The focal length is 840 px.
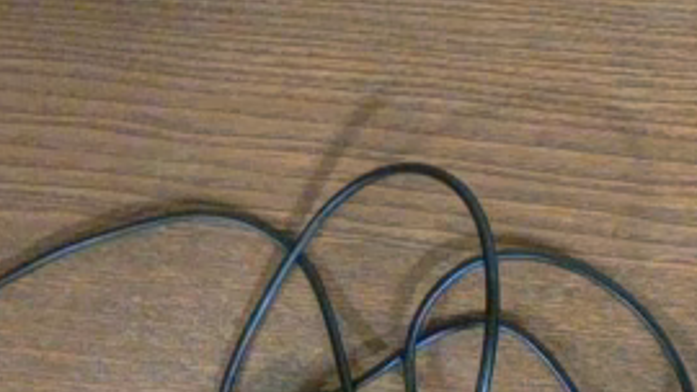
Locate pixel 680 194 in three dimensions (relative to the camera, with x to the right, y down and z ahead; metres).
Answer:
(0.103, -0.001, 0.249)

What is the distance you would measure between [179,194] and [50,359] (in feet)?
0.230

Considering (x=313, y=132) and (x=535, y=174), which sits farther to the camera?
(x=313, y=132)

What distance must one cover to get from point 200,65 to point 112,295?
8.1 cm

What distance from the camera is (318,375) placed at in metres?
0.275

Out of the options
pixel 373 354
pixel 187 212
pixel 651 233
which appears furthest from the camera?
pixel 187 212

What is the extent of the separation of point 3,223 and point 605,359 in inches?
8.06

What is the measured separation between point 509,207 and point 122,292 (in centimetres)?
13.1

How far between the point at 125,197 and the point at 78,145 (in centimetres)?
2.4

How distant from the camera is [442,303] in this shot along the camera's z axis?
266 mm

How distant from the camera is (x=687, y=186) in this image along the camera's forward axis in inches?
9.79

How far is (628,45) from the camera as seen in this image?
258 millimetres

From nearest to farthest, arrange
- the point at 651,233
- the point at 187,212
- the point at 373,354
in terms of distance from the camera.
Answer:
1. the point at 651,233
2. the point at 373,354
3. the point at 187,212

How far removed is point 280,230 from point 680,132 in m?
0.132

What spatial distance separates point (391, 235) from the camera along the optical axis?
10.75 inches

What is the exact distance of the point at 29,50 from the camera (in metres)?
0.313

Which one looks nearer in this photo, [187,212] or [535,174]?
[535,174]

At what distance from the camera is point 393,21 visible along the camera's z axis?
28.0 centimetres

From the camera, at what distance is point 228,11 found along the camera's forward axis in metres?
0.296

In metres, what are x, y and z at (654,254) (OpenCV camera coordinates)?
(0.095, 0.018, 0.250)

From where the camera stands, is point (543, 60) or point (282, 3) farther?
point (282, 3)

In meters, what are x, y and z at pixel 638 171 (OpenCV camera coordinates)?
(0.091, -0.008, 0.254)

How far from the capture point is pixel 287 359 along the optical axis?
27.8 centimetres
